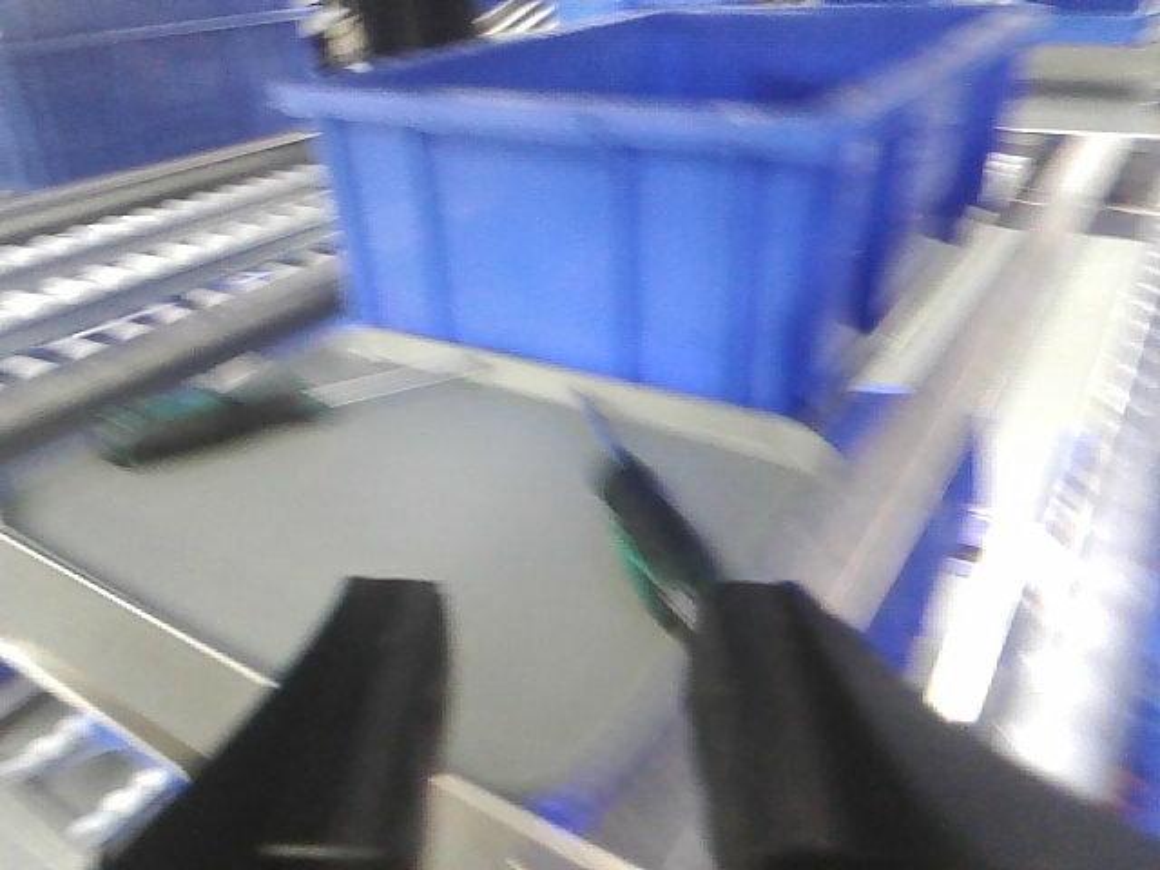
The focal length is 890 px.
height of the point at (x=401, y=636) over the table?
16.2 cm.
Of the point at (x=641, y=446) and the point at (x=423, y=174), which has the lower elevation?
The point at (x=641, y=446).
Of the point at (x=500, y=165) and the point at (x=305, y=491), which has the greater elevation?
The point at (x=500, y=165).
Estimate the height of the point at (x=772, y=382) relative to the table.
1.9 cm.
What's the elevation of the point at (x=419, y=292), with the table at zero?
3.8 cm.
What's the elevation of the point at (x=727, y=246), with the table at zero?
8.9 cm.
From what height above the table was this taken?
23.2 cm.
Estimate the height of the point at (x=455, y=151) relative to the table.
12.6 cm.
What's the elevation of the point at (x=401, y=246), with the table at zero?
6.6 cm.
